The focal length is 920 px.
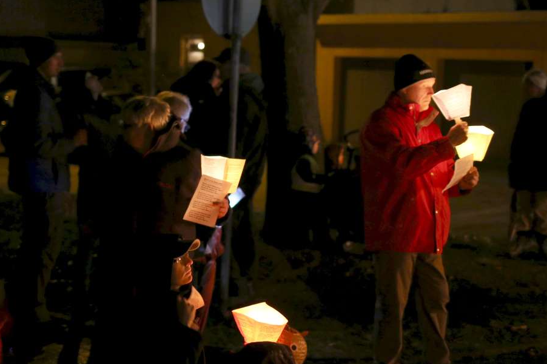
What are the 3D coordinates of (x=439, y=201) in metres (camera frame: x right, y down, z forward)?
(0.99, 0.12, 5.58)

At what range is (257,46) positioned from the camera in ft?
80.9

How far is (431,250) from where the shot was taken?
18.3ft

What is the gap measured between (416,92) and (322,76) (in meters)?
18.1

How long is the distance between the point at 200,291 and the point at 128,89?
2127 centimetres

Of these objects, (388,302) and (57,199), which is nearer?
(388,302)

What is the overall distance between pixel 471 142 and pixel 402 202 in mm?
618

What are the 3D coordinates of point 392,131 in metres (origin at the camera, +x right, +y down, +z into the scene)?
(0.69, -0.29, 5.37)

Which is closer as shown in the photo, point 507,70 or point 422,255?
point 422,255

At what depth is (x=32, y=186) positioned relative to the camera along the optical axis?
6.76m

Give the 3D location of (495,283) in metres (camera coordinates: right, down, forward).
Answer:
(2.07, 0.95, 8.70)

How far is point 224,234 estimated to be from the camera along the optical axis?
7292 millimetres

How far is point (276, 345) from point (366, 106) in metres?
20.0

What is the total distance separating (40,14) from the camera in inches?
1217

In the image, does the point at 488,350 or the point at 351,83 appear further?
the point at 351,83

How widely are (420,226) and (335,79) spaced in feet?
59.0

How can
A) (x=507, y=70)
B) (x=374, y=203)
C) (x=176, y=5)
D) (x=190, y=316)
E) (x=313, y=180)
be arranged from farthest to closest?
(x=176, y=5), (x=507, y=70), (x=313, y=180), (x=374, y=203), (x=190, y=316)

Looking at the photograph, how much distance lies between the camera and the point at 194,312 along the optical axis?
422cm

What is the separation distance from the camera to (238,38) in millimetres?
7024

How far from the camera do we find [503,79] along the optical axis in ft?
67.8

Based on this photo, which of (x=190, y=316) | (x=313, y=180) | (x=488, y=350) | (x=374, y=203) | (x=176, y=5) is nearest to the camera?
(x=190, y=316)

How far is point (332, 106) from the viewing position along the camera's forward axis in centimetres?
2339

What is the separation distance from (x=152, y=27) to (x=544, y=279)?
568 cm
